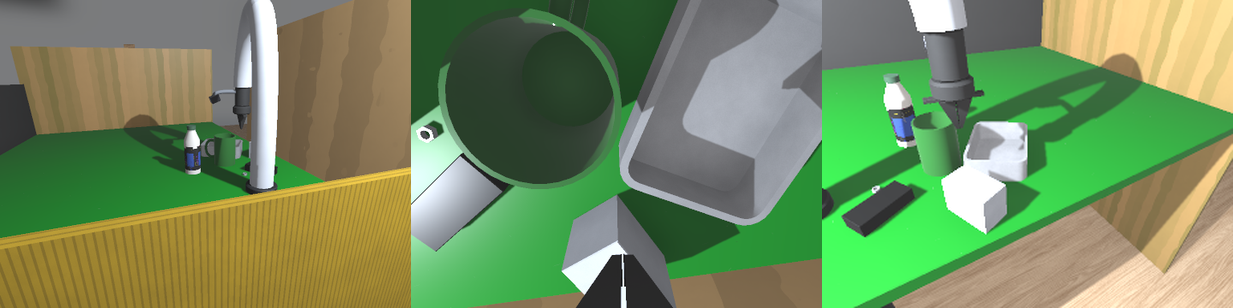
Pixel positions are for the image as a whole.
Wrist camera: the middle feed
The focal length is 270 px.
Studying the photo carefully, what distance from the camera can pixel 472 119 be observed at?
0.453ft

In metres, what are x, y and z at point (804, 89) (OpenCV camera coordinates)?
(0.151, -0.052, 0.214)

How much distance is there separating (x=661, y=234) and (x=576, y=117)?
5.92 inches

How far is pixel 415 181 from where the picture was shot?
254 mm

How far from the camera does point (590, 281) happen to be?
212mm

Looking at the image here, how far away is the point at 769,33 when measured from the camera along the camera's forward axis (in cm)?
20.5

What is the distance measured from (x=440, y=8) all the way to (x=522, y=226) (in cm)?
20.0

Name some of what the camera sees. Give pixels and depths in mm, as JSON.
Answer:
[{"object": "tray", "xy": [745, 98], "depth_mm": 223}, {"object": "nut", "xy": [424, 135], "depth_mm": 233}, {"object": "box", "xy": [607, 240], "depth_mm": 206}, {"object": "mug", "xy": [532, 95], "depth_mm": 220}]

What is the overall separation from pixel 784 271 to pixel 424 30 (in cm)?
79.7

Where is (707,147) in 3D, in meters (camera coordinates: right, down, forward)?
(0.081, -0.006, 0.239)

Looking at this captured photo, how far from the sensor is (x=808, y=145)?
19.1 centimetres

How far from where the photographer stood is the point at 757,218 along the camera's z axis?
0.703 feet

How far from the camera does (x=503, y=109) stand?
0.175 meters

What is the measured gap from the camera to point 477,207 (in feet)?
0.769
